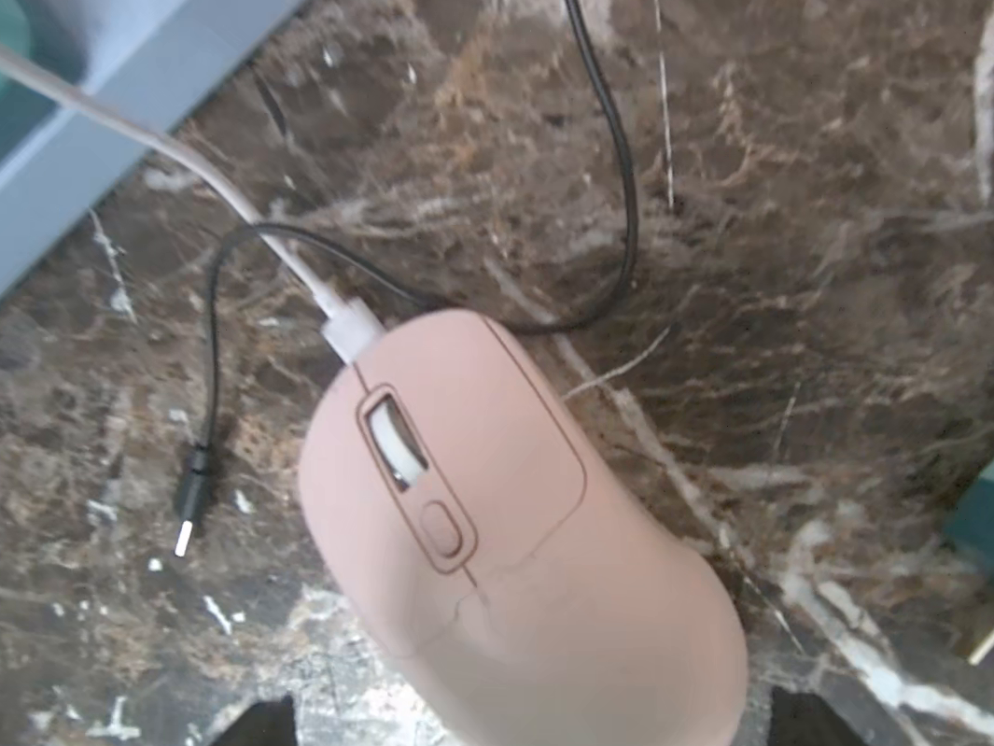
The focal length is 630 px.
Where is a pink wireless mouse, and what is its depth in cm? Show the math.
Position in the image: (512, 564)
Edges: (396, 667), (617, 479)
Apparent size = √((617 - 396)² + (667 - 479)²) = 290 px
Actual size ≈ 5.2 cm
Depth = focal length × actual size / apparent size = 630 × 5.2 / 290 = 11.3 cm
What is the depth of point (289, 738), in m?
0.094
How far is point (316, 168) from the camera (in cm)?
15.5
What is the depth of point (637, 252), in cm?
14.3
